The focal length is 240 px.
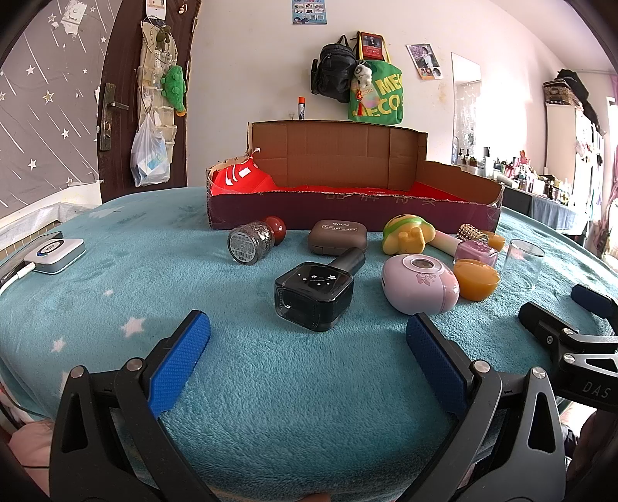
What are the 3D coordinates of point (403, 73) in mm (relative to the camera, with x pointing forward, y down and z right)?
(1111, -1079, 601)

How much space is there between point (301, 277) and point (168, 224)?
221mm

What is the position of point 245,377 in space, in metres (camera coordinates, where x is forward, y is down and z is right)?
(0.082, 0.052, -0.024)

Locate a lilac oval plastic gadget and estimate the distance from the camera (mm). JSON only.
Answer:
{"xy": [419, 284], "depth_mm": 112}

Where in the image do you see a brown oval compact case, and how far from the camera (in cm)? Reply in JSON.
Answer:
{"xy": [337, 236], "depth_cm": 18.5}

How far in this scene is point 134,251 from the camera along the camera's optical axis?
182 mm

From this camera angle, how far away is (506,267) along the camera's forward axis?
164 mm

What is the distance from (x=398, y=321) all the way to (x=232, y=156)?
139.6 centimetres

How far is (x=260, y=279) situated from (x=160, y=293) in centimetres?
6.8

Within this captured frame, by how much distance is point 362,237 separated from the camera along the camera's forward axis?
0.607 feet

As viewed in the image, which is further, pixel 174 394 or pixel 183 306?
pixel 183 306

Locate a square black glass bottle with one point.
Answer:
[315,292]

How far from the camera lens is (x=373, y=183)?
0.470m

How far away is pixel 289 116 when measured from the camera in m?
1.216

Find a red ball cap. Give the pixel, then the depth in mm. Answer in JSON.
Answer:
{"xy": [276, 229], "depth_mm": 198}

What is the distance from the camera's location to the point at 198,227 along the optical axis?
246 millimetres

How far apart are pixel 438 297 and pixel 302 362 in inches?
2.96

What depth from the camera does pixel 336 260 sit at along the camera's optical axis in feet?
0.487

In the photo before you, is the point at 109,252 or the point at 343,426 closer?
the point at 343,426

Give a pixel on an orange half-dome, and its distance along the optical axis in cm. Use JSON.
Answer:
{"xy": [476, 279], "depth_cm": 12.5}

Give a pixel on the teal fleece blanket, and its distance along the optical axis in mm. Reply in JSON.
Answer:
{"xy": [116, 294], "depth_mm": 121}

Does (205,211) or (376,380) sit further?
(205,211)

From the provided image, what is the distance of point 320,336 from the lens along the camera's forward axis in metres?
0.107
